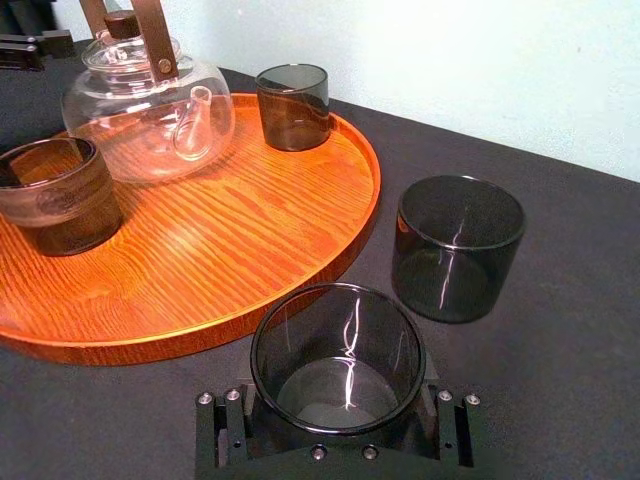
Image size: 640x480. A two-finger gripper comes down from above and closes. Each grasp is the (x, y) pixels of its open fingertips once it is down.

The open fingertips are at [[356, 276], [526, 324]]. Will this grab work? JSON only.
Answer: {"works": false, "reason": "slips"}

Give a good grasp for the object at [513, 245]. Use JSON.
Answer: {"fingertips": [[377, 227], [530, 262]]}

